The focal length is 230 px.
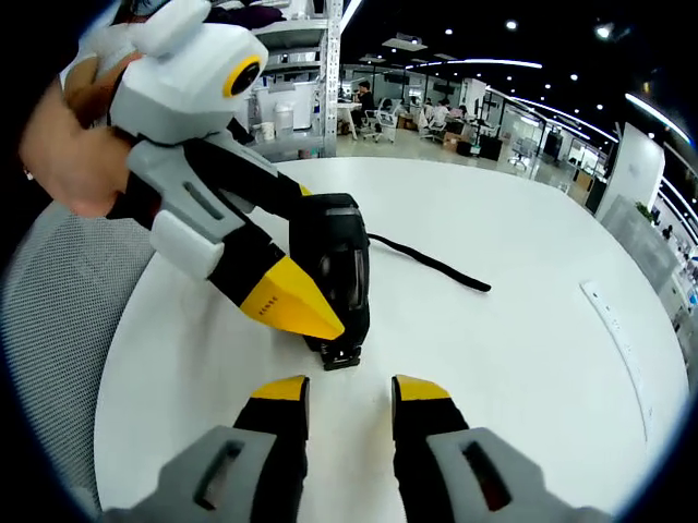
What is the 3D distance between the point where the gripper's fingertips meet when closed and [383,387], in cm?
2.5

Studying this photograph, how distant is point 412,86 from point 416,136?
1.397 metres

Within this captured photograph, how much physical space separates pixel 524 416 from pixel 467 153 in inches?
201.28

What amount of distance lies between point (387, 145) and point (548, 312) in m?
4.366

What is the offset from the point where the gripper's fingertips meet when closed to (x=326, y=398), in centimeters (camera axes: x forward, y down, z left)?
(0.4, 2.0, 2.0)

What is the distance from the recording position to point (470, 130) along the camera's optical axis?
12.793 ft

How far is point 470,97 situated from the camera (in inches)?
149.17

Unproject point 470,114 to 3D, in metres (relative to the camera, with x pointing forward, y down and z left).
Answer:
(3.963, -3.576, -2.734)

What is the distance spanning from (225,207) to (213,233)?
19 millimetres

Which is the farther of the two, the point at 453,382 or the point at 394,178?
the point at 394,178

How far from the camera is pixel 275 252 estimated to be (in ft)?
0.315

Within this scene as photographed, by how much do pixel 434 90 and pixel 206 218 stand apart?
639.9 centimetres

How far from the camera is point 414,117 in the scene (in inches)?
184.76

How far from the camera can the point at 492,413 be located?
11.5 cm

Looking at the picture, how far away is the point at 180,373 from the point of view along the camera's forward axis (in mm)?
125

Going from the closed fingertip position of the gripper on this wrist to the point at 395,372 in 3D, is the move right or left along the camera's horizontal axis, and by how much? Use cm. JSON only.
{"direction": "right", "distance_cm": 2.5}

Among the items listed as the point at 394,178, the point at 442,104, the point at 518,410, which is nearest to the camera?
the point at 518,410

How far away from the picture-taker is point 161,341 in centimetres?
14.0

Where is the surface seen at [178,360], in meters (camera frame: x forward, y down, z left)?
(0.132, 0.071, 0.136)

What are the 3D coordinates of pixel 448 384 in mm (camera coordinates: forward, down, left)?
(136, 80, -66)

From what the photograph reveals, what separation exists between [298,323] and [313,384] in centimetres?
6.3

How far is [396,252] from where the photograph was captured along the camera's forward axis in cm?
23.8

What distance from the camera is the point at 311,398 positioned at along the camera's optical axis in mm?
128

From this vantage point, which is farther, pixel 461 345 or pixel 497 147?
pixel 497 147

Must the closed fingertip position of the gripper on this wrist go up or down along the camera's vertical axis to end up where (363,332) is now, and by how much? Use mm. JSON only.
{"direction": "up", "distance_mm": 22}

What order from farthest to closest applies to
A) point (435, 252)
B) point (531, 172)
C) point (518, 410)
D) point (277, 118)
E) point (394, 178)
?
point (531, 172) → point (277, 118) → point (394, 178) → point (435, 252) → point (518, 410)

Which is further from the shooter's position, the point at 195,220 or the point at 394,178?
the point at 394,178
